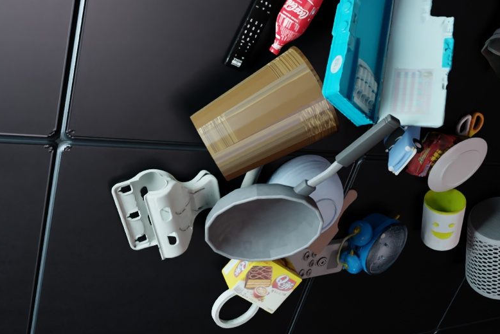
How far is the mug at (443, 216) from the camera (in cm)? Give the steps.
Edges: (444, 191), (444, 251)
True size across the view ≈ 12.2 cm
Apparent size = 251 − 191 = 60 px
Focal length ≈ 590 px
Depth = focal length × true size / apparent size = 590 × 12.2 / 60 = 120.0 cm
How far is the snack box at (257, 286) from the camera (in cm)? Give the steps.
Edges: (230, 260), (286, 298)
True size across the view ≈ 11.7 cm
Apparent size = √((286 − 230)² + (298 − 260)²) = 68 px
Depth = focal length × true size / apparent size = 590 × 11.7 / 68 = 101.5 cm
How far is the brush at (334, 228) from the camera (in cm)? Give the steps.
Edges: (357, 192), (313, 253)
True size across the view ≈ 13.7 cm
Apparent size = √((357 − 313)² + (253 − 192)²) = 75 px
Depth = focal length × true size / apparent size = 590 × 13.7 / 75 = 107.8 cm
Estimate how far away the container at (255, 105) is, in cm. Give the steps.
Edges: (208, 151), (322, 84)
True size across the view ≈ 18.1 cm
Apparent size = √((322 − 208)² + (151 − 84)²) = 132 px
Depth = focal length × true size / apparent size = 590 × 18.1 / 132 = 80.9 cm
